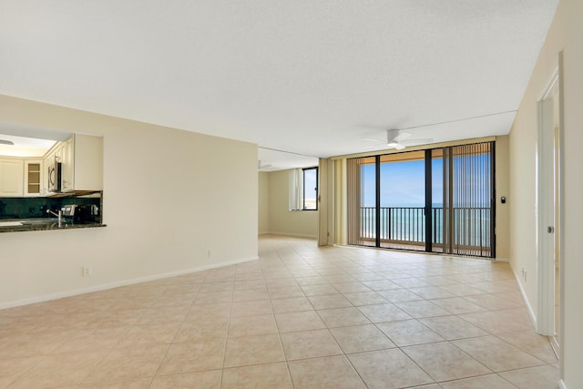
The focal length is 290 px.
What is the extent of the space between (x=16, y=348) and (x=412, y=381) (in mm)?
3057

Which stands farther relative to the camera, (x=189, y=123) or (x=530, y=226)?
(x=189, y=123)

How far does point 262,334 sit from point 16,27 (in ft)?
9.83

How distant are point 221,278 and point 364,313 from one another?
234 centimetres

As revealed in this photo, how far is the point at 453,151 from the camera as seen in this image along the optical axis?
19.4 feet

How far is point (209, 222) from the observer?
510 cm

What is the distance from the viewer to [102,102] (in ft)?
11.4

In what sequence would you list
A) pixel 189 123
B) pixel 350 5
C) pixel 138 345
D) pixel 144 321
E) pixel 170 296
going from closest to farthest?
pixel 350 5 → pixel 138 345 → pixel 144 321 → pixel 170 296 → pixel 189 123

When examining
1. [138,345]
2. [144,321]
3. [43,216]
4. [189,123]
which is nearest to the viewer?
[138,345]

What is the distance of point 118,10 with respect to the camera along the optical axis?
184cm

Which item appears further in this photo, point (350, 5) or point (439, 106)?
point (439, 106)

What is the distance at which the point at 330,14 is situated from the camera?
6.15ft

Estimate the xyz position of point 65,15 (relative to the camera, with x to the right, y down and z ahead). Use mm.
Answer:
(-1502, -1185, 1900)

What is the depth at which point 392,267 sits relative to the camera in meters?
5.11

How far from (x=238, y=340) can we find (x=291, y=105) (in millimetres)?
2677

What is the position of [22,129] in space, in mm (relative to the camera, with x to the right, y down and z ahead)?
(-3362, -808, 3578)

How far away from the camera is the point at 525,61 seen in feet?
8.32

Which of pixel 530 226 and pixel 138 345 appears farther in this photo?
pixel 530 226

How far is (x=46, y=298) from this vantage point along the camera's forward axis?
11.4 feet

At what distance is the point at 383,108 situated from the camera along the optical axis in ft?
12.3

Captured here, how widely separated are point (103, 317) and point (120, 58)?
2.52 m

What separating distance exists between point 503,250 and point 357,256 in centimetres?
272

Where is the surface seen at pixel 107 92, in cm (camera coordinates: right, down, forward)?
(-204, -113, 316)
